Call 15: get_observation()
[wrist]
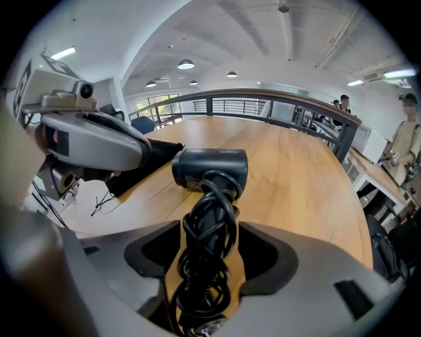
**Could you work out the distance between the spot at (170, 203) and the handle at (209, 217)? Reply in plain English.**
The segment joining the spot at (170, 203) and the handle at (209, 217) has a length of 3.6 inches.

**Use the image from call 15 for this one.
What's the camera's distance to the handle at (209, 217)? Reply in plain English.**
The handle at (209, 217) sits 3.9 inches from the camera.

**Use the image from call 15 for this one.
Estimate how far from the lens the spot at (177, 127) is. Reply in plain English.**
The distance from the camera to the spot at (177, 127) is 22.9 inches.

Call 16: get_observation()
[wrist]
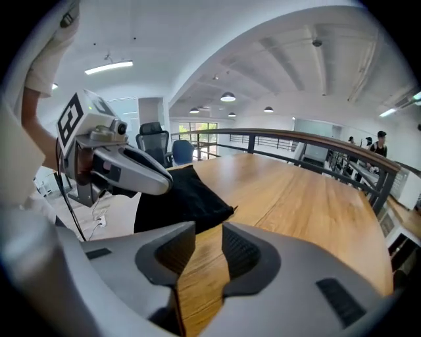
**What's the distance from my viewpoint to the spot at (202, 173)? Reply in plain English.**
The distance between the lens and the spot at (202, 173) is 19.0 inches.

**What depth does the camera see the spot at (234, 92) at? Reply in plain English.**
From the viewpoint of this photo, the spot at (234, 92) is 165.9 inches away.

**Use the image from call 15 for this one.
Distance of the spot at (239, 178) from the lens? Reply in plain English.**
Seen from the camera, the spot at (239, 178) lies at a depth of 5.1 inches.

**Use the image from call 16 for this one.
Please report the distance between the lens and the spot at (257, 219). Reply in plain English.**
The distance from the camera to the spot at (257, 219) is 8.7 inches.

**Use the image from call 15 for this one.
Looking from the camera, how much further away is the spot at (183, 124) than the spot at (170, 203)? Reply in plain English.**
The front-to-back separation from the spot at (170, 203) back to the spot at (183, 124) is 18.5 inches.

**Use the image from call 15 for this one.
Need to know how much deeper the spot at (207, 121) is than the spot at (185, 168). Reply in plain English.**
The difference in camera distance, the spot at (207, 121) minus the spot at (185, 168), is 19.6 inches.

